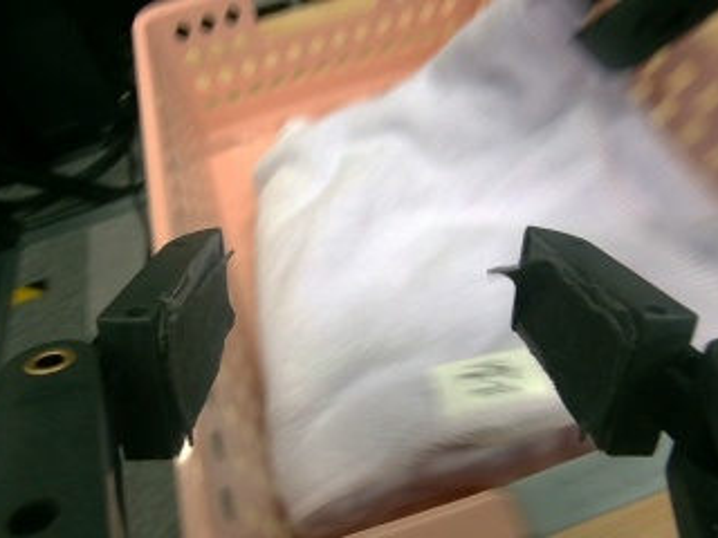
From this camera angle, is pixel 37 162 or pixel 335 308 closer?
pixel 335 308

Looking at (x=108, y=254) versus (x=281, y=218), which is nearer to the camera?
(x=281, y=218)

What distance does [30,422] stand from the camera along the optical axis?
0.056 metres

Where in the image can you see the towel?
[425, 292]

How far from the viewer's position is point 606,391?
7.5 cm

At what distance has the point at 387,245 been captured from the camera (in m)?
0.203

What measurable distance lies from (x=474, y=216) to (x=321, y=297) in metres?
0.076

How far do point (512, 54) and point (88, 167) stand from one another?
1.384 m

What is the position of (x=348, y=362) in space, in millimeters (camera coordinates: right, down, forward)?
(-4, 33, 172)

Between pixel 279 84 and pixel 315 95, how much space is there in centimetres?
2.6

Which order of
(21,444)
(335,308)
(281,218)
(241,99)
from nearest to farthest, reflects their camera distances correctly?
1. (21,444)
2. (335,308)
3. (281,218)
4. (241,99)

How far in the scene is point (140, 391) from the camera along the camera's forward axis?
71 mm

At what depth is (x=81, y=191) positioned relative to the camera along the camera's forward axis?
1210mm

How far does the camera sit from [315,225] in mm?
208

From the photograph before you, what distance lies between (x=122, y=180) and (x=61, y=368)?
1.412 metres

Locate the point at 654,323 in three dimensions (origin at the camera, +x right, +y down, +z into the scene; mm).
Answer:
(41, 8, 69)

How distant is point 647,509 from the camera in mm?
166

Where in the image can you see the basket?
(189, 144)

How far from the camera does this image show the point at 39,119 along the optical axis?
122.3cm
